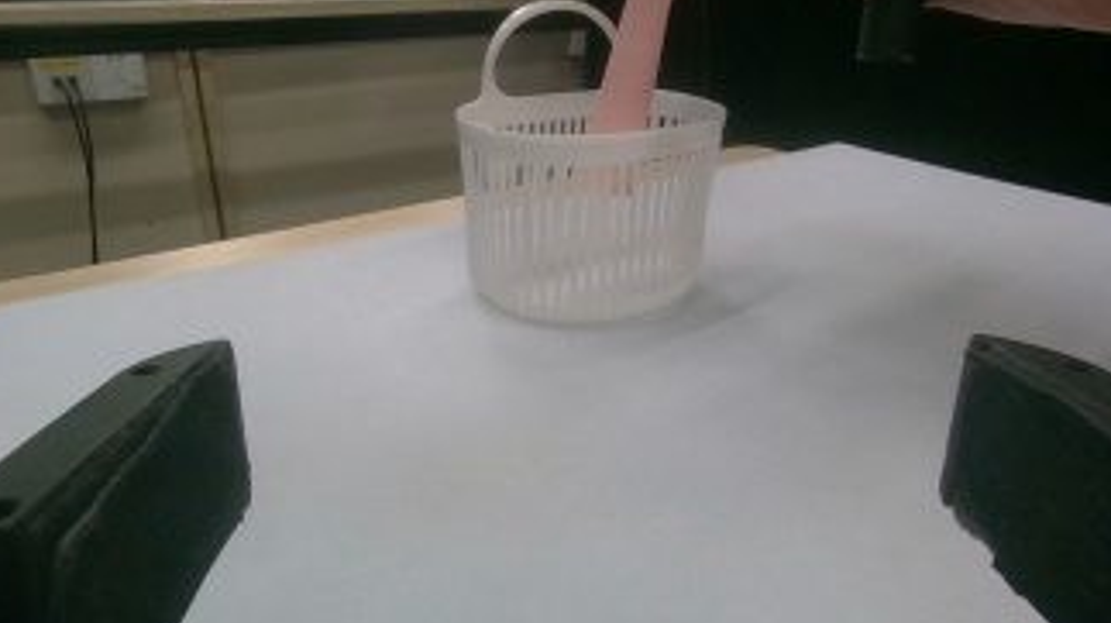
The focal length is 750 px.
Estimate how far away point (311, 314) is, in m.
0.368
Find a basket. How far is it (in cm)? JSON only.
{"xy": [583, 201], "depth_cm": 32.7}
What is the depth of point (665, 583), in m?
0.217
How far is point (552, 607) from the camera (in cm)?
20.9
